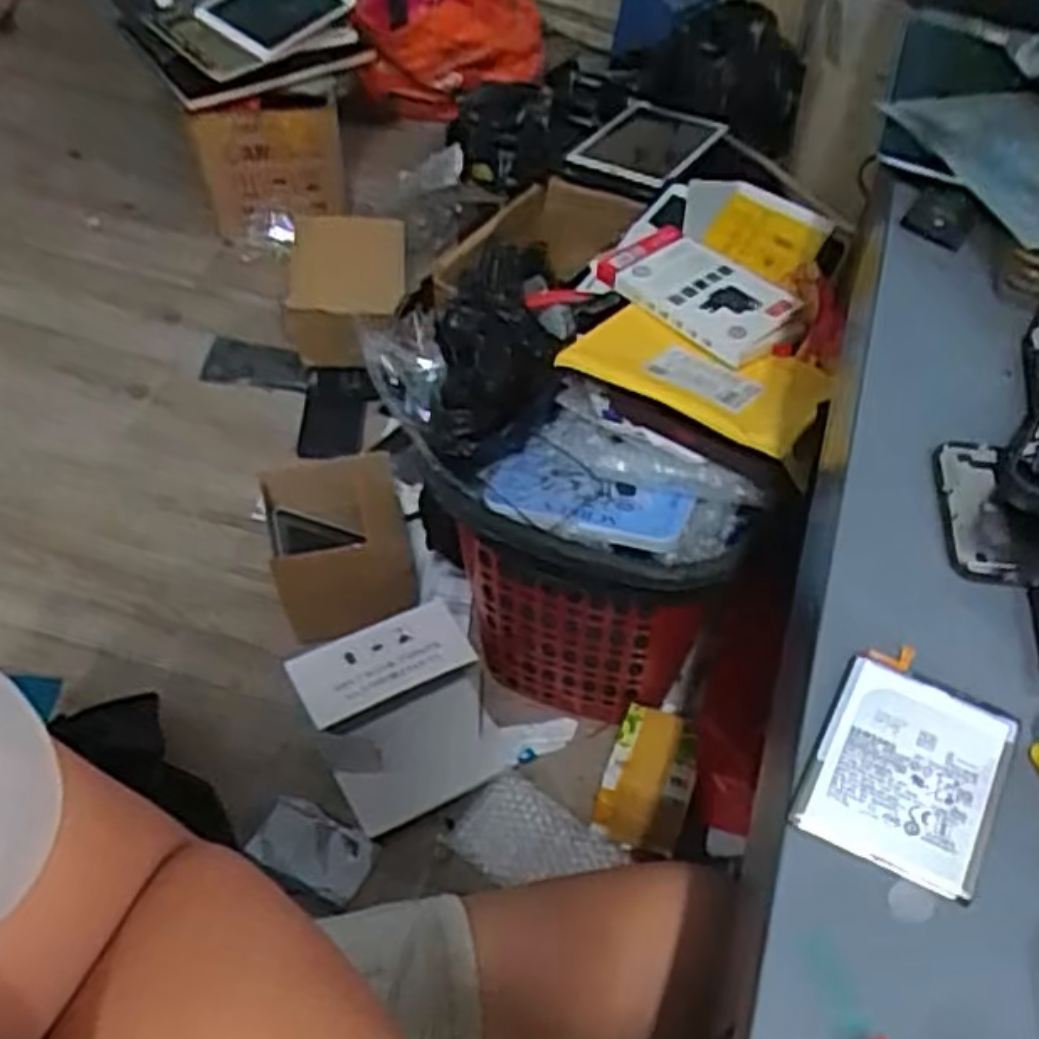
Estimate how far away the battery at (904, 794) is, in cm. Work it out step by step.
Edges: (817, 744), (992, 817)
Physical span ≈ 6.3 cm
Span in pixels = √((992 − 817)² + (817 − 744)²) = 190 px
Focal length ≈ 980 px
Depth = focal length × physical span ÷ span in pixels = 980 × 6.3 ÷ 190 = 32.5 cm
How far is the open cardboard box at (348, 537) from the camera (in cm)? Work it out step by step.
Edges: (292, 460), (338, 638)
Physical span ≈ 21.4 cm
Span in pixels = √((338 − 292)² + (638 − 460)²) = 184 px
Depth = focal length × physical span ÷ span in pixels = 980 × 21.4 ÷ 184 = 114.0 cm
